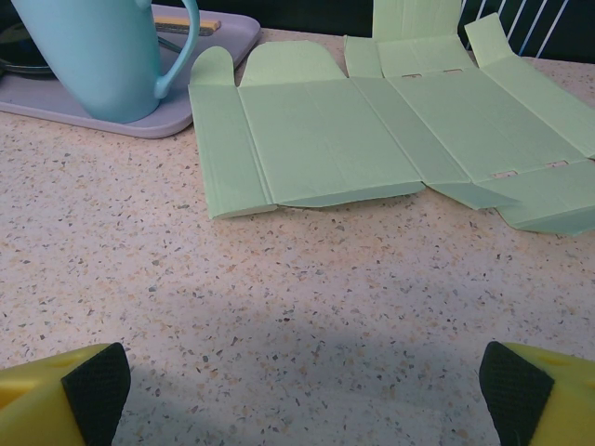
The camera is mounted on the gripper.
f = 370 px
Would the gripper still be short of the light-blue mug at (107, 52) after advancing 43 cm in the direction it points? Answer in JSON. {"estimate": false}
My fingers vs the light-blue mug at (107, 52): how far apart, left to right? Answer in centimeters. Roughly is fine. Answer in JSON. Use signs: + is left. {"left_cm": 13}
